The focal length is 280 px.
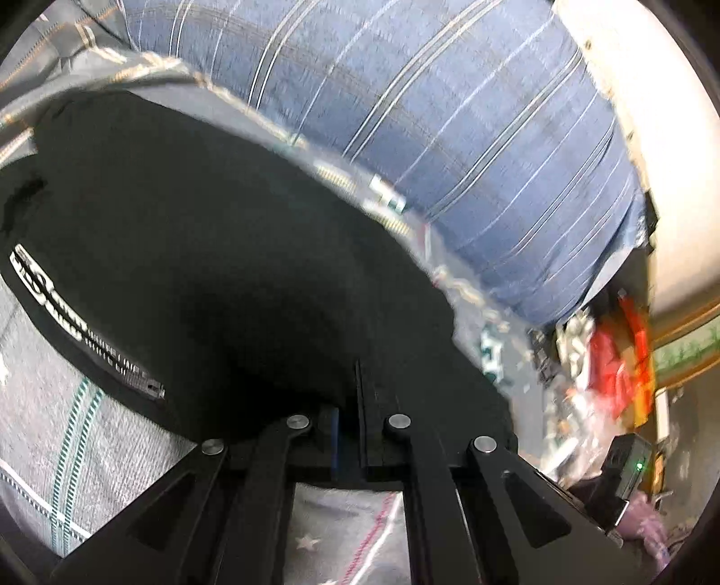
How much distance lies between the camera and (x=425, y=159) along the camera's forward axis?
1.101 feet

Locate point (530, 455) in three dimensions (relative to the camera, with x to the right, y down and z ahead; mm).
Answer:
(323, 284, 348)

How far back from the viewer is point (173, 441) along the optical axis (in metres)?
0.117

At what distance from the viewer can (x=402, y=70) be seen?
251mm

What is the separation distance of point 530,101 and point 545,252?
276 millimetres

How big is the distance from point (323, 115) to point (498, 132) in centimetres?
24.1

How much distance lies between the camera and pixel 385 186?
0.373m

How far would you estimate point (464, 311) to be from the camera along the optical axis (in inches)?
13.57

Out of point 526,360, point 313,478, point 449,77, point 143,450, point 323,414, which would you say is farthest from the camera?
point 526,360

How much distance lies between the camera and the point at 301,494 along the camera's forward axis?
15.0 cm

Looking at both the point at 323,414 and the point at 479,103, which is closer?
the point at 323,414

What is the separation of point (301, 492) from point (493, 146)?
445 mm

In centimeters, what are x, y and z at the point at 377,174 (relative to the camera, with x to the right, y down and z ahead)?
(4.3, -17.0, 36.6)

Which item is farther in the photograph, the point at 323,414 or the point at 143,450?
the point at 143,450

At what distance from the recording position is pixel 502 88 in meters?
0.252

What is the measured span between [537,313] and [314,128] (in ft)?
1.982

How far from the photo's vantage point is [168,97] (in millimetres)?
196
